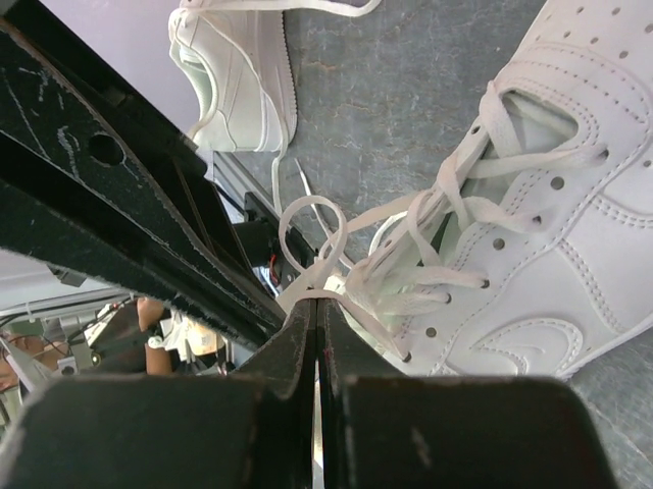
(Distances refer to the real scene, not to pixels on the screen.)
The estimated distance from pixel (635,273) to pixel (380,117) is 8.6 in.
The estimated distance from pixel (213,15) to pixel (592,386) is 16.3 in.
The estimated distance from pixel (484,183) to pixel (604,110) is 1.5 in.
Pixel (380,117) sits 12.1 in from the camera.
